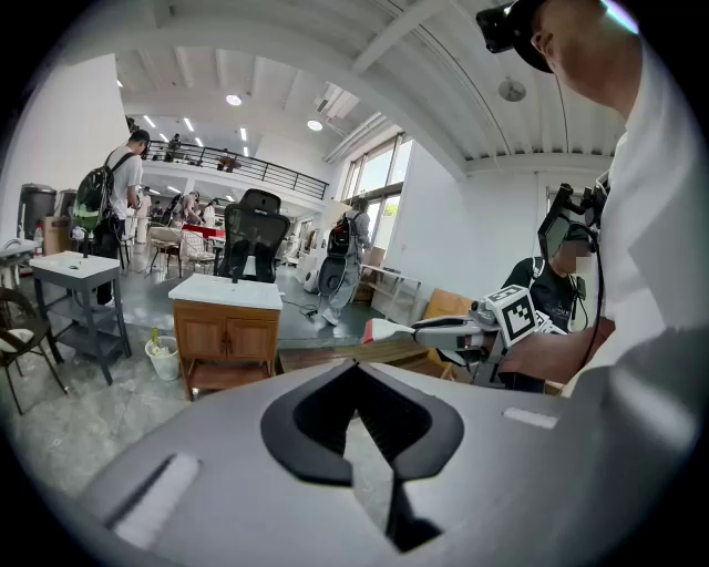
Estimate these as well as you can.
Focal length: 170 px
How far apart are point (260, 285) and point (365, 185) in real space, point to point? In cm, please.
=> Straight line: 482 centimetres.
What distance is point (378, 220) from the camera at? In cm, please.
=> Its depth is about 398 centimetres.
Next, the distance between point (481, 239) and point (443, 233). In cm, please.
=> Estimated: 57 centimetres.
Using depth, how far is point (378, 220) from point (470, 183)? In cm, please.
=> roughly 233 centimetres
Looking at this photo, what's the depth of point (260, 285)? In cm, please.
=> The depth is 111 centimetres.
Range to point (443, 233)? In cm, please.
=> 224 centimetres.
